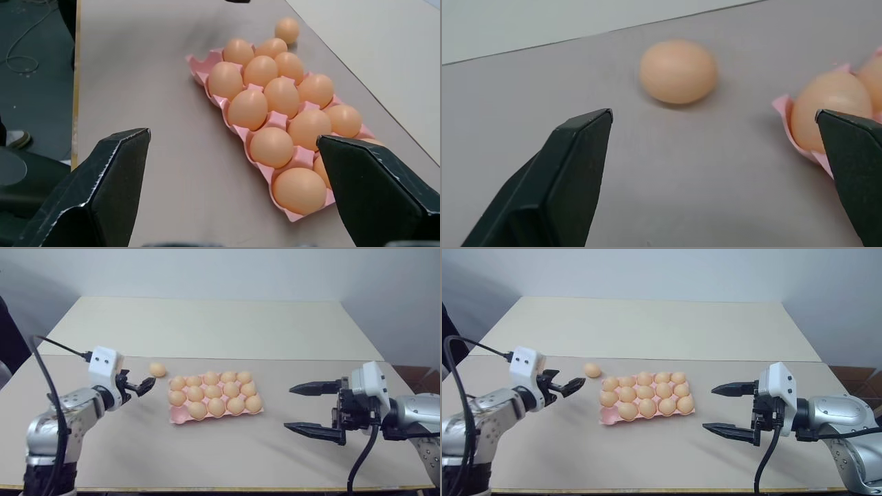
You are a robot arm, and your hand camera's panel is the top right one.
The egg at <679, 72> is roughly 5.0 centimeters across.
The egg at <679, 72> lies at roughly 19.1 centimeters from the camera.
